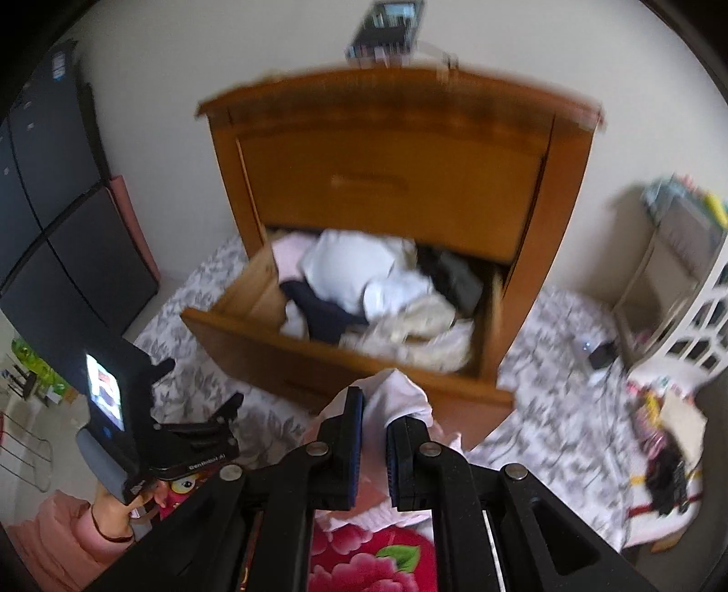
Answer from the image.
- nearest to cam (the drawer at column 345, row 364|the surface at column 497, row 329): The drawer at column 345, row 364
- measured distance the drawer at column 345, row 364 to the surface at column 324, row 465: 16.7 centimetres
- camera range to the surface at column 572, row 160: 19.1 centimetres
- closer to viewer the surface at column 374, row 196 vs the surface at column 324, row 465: The surface at column 324, row 465
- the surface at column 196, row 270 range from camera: 79.5 centimetres
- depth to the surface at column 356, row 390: 11.4 centimetres
